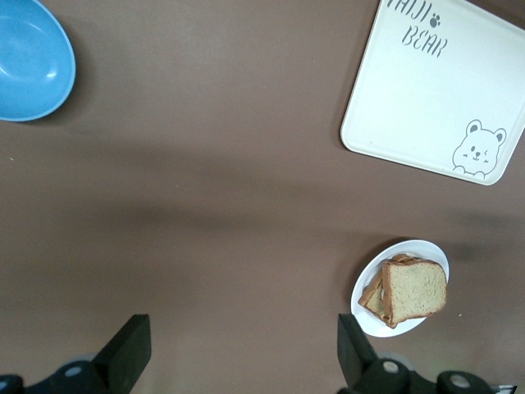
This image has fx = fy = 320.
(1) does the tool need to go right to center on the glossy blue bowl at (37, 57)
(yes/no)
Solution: No
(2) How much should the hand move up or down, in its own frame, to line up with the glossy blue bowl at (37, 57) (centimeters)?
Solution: 21.1 centimeters up
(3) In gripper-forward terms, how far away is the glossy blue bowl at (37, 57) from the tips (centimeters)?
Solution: 22.1 centimeters
